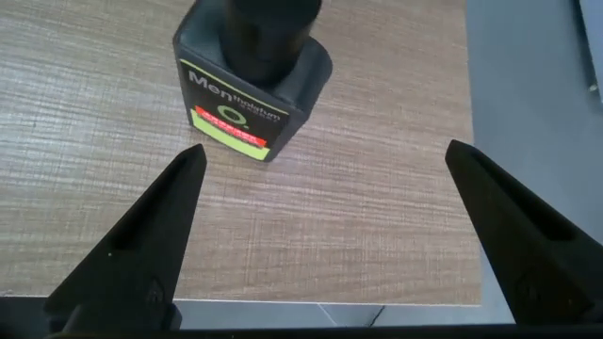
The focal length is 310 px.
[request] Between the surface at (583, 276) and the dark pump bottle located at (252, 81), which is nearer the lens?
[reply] The surface at (583, 276)
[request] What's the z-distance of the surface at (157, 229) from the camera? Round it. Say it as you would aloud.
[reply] Eight centimetres
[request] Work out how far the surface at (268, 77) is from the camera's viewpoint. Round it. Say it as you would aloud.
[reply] Twelve centimetres
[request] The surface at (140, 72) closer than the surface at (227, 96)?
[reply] No
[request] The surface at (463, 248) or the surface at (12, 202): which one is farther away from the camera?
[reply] The surface at (463, 248)
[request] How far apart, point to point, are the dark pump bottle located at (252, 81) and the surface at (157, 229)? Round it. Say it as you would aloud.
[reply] Seven centimetres
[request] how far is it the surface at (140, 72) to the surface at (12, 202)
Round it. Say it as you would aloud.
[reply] Eleven centimetres
